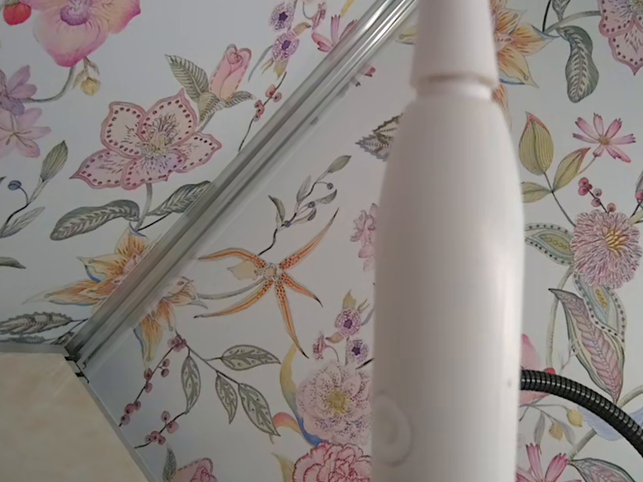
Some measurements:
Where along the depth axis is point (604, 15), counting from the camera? 68.7 cm.
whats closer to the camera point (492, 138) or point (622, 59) Point (492, 138).
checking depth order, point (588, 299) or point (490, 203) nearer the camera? Point (490, 203).
